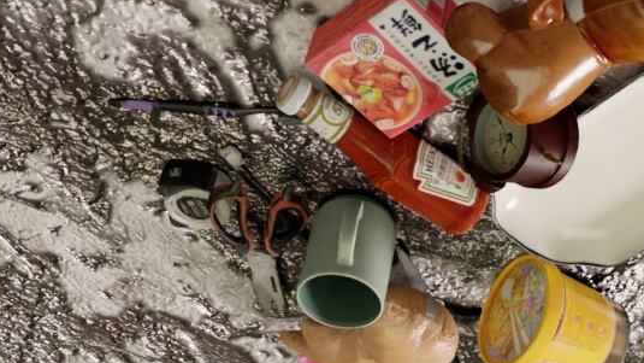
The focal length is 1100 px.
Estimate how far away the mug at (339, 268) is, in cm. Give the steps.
Endpoints: (364, 194), (334, 327)
Actual size ~ 12.7 cm
Size in pixels = sqrt((364 - 334)**2 + (327 - 194)**2) = 136 px
Depth = focal length * actual size / size in pixels = 1100 * 12.7 / 136 = 102.7 cm
